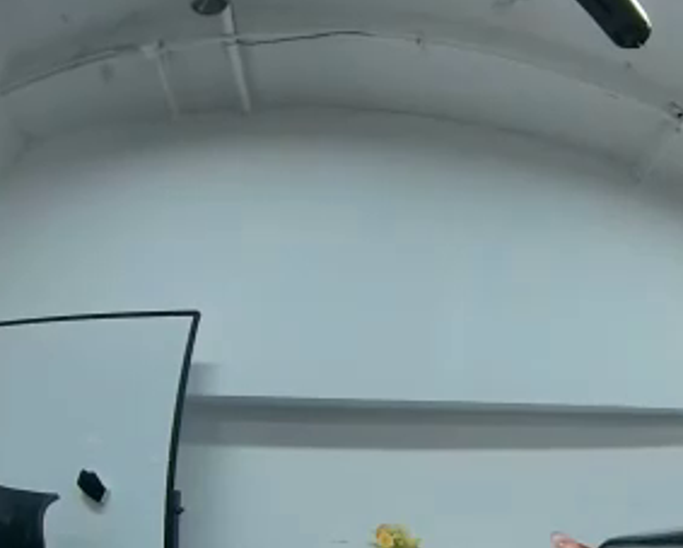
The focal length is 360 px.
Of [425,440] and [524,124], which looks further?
[524,124]

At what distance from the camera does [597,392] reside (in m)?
1.12

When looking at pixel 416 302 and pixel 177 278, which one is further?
pixel 177 278

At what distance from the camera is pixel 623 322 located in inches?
50.25

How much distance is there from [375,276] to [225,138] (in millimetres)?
1179

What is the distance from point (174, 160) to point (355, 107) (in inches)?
37.94

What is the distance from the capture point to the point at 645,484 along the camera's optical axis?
3.207ft

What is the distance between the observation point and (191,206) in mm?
1805

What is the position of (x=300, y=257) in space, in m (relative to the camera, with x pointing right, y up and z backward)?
(-0.164, 0.069, -1.572)

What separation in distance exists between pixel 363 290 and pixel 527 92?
1.39 meters

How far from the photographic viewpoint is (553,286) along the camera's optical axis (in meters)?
1.40

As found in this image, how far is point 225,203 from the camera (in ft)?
5.86

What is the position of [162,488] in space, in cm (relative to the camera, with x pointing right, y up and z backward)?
(-57.5, -57.8, -98.4)

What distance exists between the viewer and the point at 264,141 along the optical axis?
201.1 centimetres

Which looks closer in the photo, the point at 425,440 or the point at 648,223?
the point at 425,440

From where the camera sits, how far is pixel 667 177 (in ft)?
5.95

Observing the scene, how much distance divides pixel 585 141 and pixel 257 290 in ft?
6.34

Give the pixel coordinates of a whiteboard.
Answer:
(76, 457)
